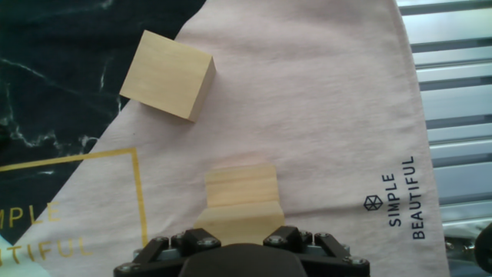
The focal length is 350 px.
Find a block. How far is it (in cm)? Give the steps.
Pixel: (171, 71)
Edge pixels: (158, 108), (182, 43)
Apparent size = sqrt((182 - 158)^2 + (108 - 43)^2) = 69 px
Physical size: about 5.7 cm
Depth = focal length * physical size / apparent size = 350 * 5.7 / 69 = 28.9 cm
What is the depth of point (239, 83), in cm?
35.0
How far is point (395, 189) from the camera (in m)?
0.345
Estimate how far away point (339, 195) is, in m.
0.347
